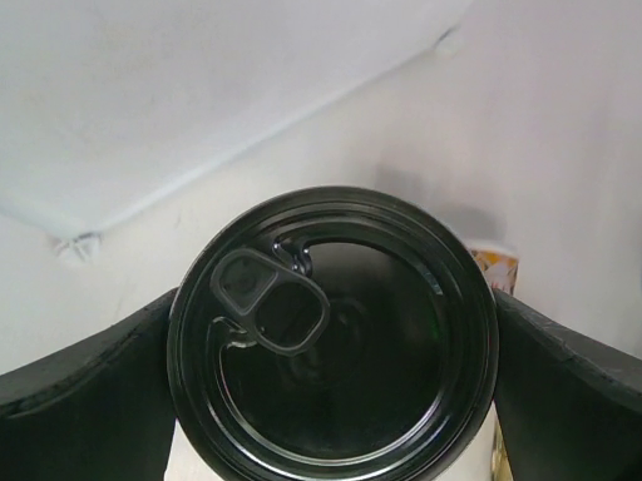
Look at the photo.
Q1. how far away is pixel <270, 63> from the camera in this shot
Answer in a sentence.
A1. From the lens, pixel <270, 63> is about 30.7 centimetres away.

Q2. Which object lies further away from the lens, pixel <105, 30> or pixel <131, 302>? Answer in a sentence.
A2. Comparing pixel <131, 302> and pixel <105, 30>, the more distant object is pixel <131, 302>.

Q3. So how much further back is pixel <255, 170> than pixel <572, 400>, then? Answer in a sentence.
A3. In this image, pixel <255, 170> is behind pixel <572, 400> by roughly 36.3 centimetres.

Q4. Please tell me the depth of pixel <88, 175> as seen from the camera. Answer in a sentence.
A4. In camera coordinates, pixel <88, 175> has a depth of 30.4 centimetres.

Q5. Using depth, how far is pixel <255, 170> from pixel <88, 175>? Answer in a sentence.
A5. The actual distance between pixel <255, 170> and pixel <88, 175> is close to 17.1 centimetres.

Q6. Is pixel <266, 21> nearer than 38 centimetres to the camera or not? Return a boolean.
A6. True

